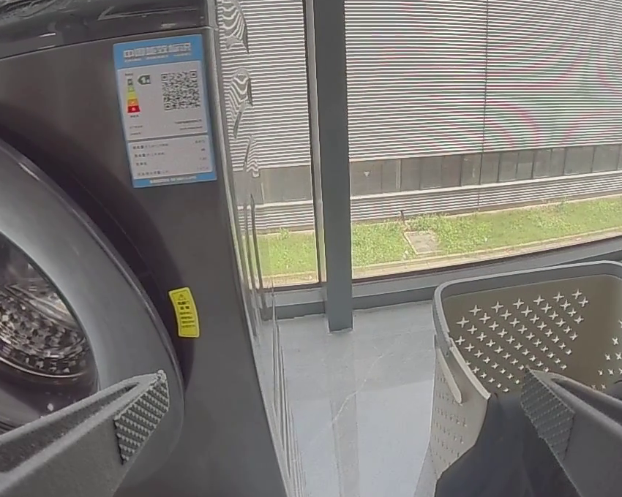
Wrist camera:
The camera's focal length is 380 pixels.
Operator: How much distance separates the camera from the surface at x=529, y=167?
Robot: The depth is 39.8 in.
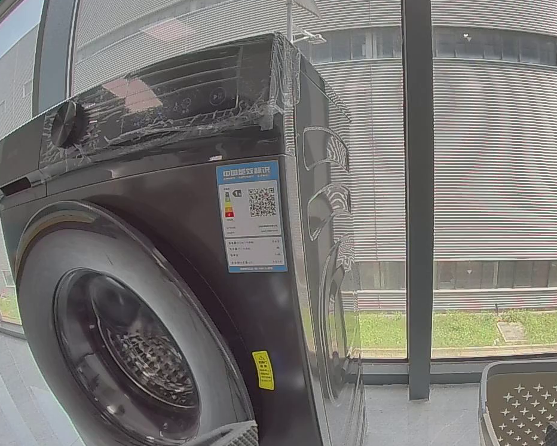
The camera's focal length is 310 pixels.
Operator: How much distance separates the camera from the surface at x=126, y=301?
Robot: The depth is 18.3 in.
